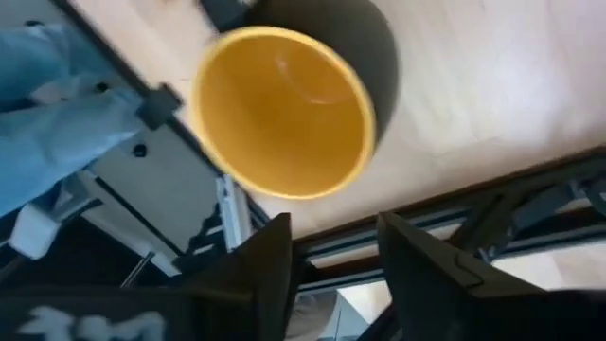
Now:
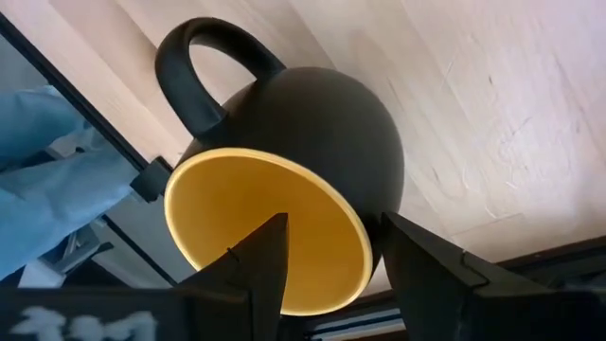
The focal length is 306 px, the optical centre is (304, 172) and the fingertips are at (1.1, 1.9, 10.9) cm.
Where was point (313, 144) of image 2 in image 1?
[333, 28]
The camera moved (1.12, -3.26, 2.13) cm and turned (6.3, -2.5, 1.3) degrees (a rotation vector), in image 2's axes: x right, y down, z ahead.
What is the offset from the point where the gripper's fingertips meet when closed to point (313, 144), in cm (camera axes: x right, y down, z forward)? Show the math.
Match in image 1: (333, 28)
Lens distortion: small
With the camera's turn undone = (333, 28) rotated by (-6.3, 2.5, -1.3) degrees = (342, 66)
Shift in y = 66 - 144 = -78 px
Pixels from centre = 66 - 172 = -106 px
Depth = (focal length * move down - pixels from centre * move ahead) / shift = (306 * (-3.26) - (-106) * 2.13) / (-78) = (-997.56 - (-225.78)) / (-78) = -771.78 / (-78) = 9.9 cm
Right of the camera = (x - centre x) * depth / focal length = (313 - 304) * 9.9 / 306 = 0.3 cm
Down from the camera = (y - centre y) * depth / focal length = (144 - 172) * 9.9 / 306 = -0.9 cm
From the fingertips = (right, down, depth) - fingertips = (0.3, -0.9, 9.9) - (1.1, 1.9, 10.9) = (-0.8, -2.8, -1.0) cm
Between the fingers? no
